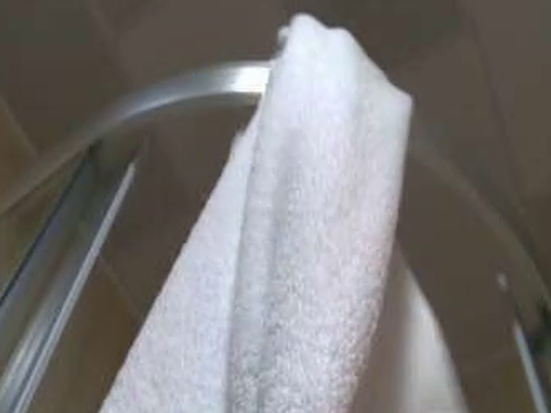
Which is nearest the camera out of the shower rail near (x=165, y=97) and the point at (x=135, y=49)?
shower rail near (x=165, y=97)

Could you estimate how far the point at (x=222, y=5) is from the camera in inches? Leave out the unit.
40.6

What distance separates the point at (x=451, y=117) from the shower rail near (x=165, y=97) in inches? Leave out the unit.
24.3

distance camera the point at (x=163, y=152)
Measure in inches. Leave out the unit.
44.9

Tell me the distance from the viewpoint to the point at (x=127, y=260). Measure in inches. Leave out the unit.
49.8

